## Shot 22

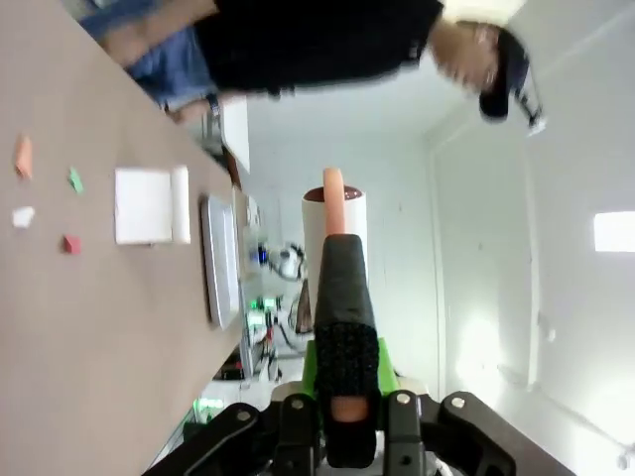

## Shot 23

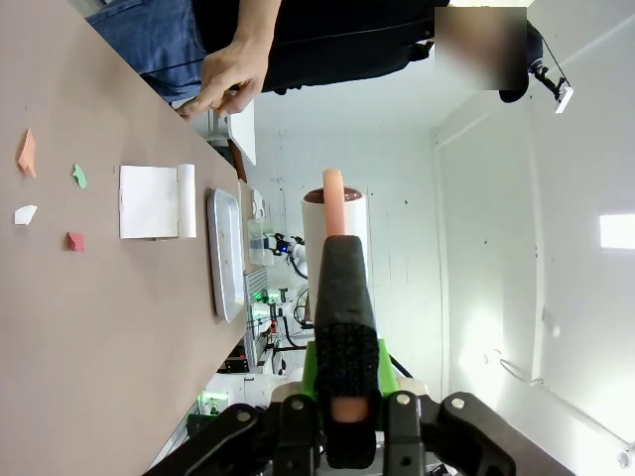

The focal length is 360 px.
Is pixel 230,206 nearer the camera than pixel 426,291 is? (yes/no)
Yes.

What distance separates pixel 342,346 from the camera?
Along the camera's viewing axis, pixel 342,346 is 0.11 m out.

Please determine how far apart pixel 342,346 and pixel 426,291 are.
From pixel 342,346 to pixel 426,291 it is 4.14 m.

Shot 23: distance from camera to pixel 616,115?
The camera sees pixel 616,115 at a depth of 1.33 m.

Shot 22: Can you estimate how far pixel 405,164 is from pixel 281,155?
The distance from pixel 281,155 to pixel 405,164 is 1.44 m.

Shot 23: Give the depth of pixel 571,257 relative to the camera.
The distance from the camera to pixel 571,257 is 1.84 m.

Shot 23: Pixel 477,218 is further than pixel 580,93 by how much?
Measured from the camera, pixel 477,218 sits behind pixel 580,93 by 1.63 m.

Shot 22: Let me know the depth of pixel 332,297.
Measured from the camera, pixel 332,297 is 0.12 m away.

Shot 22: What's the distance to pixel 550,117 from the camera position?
Relative to the camera, pixel 550,117 sits at a depth of 1.89 m.

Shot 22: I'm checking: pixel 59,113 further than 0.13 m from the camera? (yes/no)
Yes.

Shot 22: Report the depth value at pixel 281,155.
Seen from the camera, pixel 281,155 lies at a depth of 3.98 m.

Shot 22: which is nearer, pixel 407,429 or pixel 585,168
From the camera's viewpoint, the closer of pixel 407,429 and pixel 585,168 is pixel 407,429.

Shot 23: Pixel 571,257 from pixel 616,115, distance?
The straight-line distance between pixel 571,257 and pixel 616,115 is 0.92 m.

